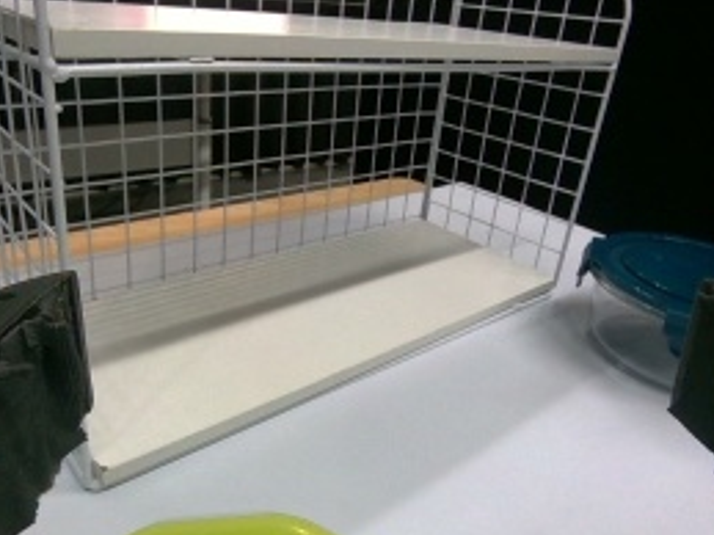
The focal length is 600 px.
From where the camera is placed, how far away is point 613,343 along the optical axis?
17.88 inches

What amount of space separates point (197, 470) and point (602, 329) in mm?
327

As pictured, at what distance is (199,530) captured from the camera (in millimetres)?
187

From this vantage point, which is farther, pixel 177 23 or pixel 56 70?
pixel 177 23

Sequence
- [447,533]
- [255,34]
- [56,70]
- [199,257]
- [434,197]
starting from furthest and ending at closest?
[434,197] > [199,257] > [447,533] > [255,34] > [56,70]

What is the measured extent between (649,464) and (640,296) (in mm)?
110

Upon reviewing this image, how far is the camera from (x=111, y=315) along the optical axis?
379 mm

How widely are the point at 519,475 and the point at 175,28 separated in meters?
0.270

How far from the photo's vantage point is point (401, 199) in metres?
0.684

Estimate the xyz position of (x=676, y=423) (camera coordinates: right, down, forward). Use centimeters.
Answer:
(19.6, 9.6, 37.5)

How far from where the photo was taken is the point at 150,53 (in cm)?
20.8

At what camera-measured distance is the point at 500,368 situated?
16.04 inches

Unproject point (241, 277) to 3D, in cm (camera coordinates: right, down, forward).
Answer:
(-8.8, 0.7, 44.9)

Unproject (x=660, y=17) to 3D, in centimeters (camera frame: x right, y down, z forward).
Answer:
(53.4, -44.1, 108.6)

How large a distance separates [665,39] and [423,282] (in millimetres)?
868

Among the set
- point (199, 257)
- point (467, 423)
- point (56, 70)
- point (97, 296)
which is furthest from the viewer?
point (199, 257)

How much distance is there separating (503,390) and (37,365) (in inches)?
13.60

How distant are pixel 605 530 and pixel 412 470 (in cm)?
9.5

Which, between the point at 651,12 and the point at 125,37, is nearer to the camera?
the point at 125,37

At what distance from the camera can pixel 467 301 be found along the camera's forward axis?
18.10 inches

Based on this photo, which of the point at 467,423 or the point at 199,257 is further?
the point at 199,257

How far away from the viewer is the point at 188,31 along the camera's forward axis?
21.8cm

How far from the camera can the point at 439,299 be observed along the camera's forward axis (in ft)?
1.501
